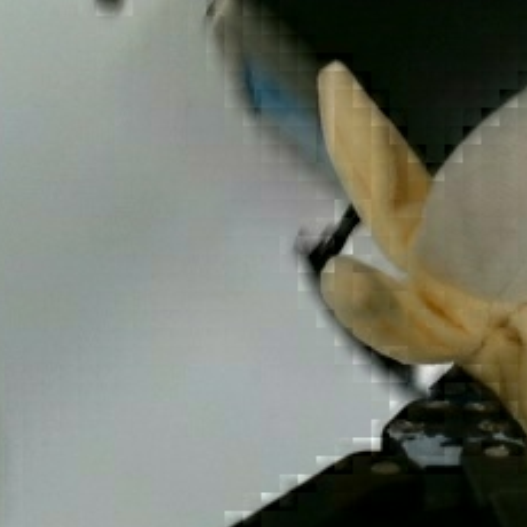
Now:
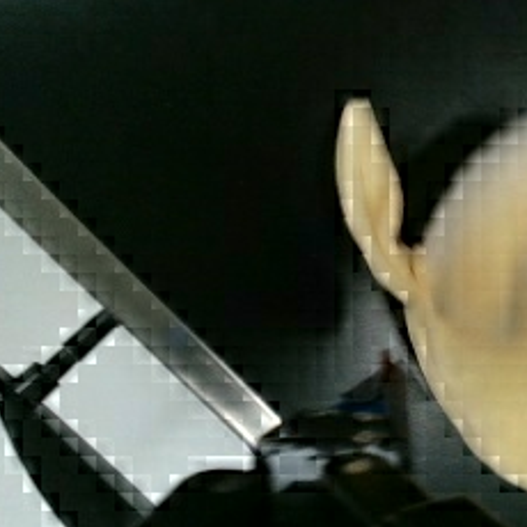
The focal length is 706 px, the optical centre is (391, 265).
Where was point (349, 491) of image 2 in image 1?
on the gripper
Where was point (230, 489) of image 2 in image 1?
on the gripper
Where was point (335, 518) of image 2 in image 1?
on the gripper
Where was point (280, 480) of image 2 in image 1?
on the gripper
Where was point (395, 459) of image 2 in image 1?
on the gripper
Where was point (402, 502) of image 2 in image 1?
on the gripper
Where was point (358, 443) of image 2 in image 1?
on the gripper
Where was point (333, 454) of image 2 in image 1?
on the gripper
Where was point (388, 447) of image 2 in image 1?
on the gripper
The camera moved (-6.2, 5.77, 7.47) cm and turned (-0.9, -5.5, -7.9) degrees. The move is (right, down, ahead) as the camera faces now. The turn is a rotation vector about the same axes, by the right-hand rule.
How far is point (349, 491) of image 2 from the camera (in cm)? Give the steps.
Match in image 1: it moves with the camera, so can't triangulate
Depth ≈ 10.2 cm
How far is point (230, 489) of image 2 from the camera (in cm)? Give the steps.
Match in image 1: it moves with the camera, so can't triangulate
Depth ≈ 10.1 cm
